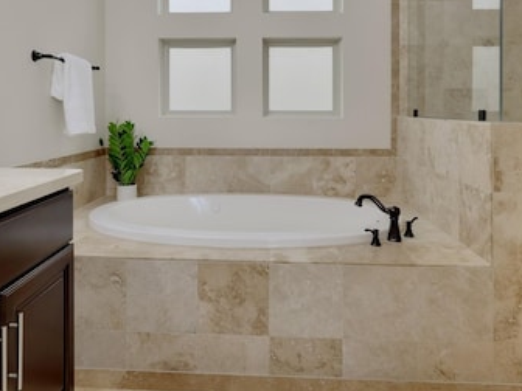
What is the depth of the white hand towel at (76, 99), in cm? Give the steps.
Endpoints: (69, 53), (74, 135)
Actual size ~ 39.6 cm
Size in the image = sqrt((74 - 69)**2 + (135 - 53)**2) = 82 px
Focal length ~ 520 px
Distance from the camera = focal length * actual size / size in the image = 520 * 39.6 / 82 = 251.1 cm
